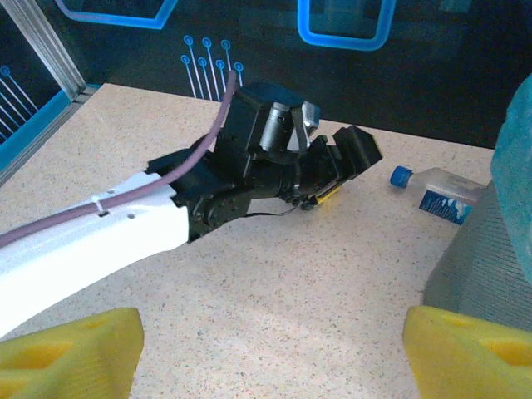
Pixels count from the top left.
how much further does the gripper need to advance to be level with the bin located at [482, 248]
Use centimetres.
14.1cm more.
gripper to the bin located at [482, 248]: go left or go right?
Right, I think.
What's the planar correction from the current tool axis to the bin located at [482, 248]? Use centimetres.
You'd move 16.5cm to the right and 7.0cm down.
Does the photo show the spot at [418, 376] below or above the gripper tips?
In the photo, the spot at [418, 376] is below the gripper tips.
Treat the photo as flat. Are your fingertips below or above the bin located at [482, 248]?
In the photo, the fingertips are below the bin located at [482, 248].
